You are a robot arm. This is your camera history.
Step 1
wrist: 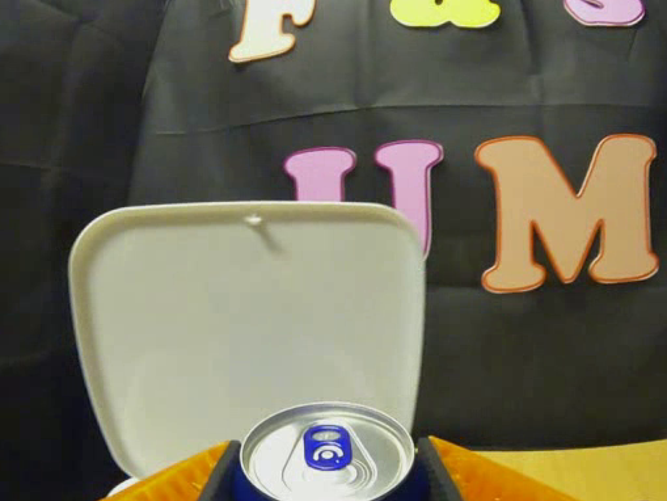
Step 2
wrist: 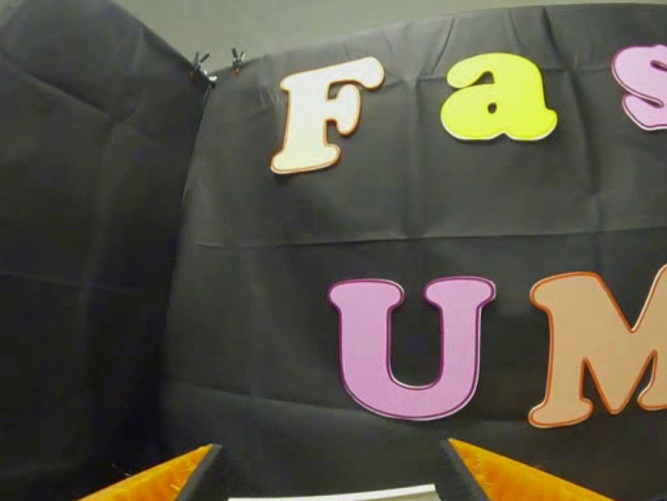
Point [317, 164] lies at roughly 83.1 cm from the camera.
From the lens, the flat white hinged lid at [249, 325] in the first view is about 22.2 cm away.
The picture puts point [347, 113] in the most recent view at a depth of 83.0 cm.
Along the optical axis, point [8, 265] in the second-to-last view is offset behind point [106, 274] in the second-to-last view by 34.2 cm.
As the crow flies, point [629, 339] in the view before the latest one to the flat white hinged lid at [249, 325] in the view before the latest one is 67.0 cm.
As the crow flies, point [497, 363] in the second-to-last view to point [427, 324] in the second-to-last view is 14.8 cm.
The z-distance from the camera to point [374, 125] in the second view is 80.0 cm.
